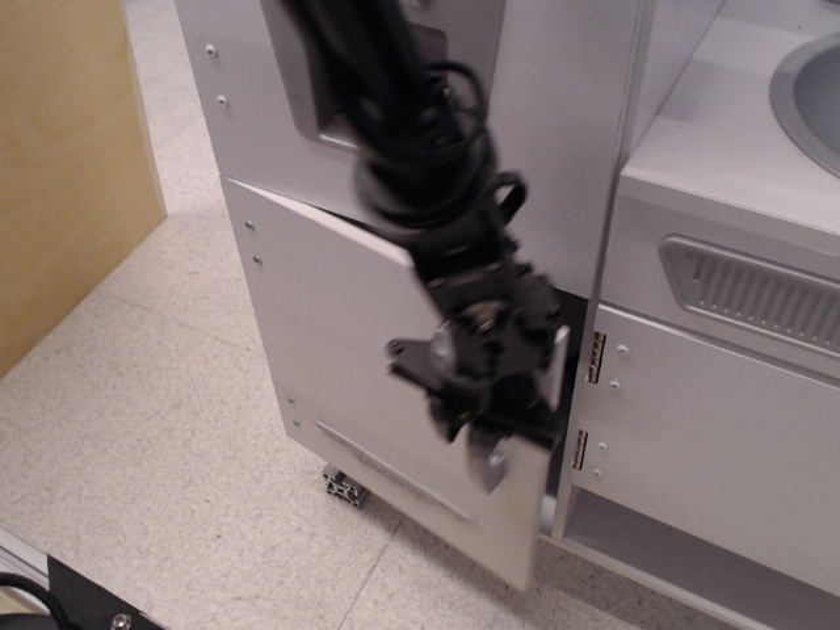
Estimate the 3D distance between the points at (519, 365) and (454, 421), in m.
0.115
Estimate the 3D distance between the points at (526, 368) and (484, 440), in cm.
9.2
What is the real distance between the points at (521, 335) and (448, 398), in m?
0.100
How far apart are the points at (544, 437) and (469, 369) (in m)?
0.081
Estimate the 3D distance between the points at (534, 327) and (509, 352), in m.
0.017
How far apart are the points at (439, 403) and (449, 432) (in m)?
0.035
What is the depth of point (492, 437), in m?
0.423
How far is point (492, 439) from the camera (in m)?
0.425
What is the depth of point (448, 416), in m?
0.432
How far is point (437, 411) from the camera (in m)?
0.434
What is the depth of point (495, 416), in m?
0.408
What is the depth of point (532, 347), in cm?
33.7
